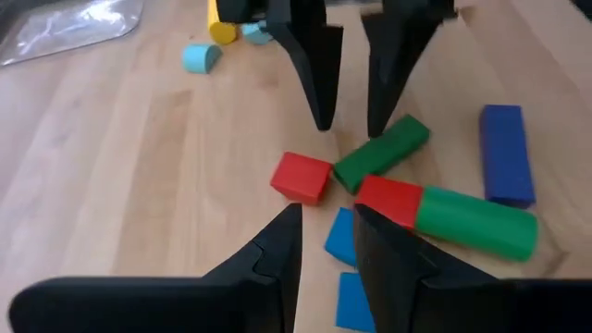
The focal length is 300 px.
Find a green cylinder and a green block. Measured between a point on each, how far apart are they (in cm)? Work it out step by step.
Green cylinder: pixel (461, 218), depth ≈ 17.4 cm
Green block: pixel (385, 151), depth ≈ 21.6 cm
Gap in the image plane ≈ 5.3 cm
Depth gap = 21.6 − 17.4 = 4.2 cm
Distance = √(gap in the image plane² + depth gap²) = √(5.3² + 4.2²) = 6.8 cm
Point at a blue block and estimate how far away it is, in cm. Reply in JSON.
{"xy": [504, 152], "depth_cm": 19.9}
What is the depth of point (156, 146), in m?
0.284
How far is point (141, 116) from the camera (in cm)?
31.0
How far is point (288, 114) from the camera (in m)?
0.271
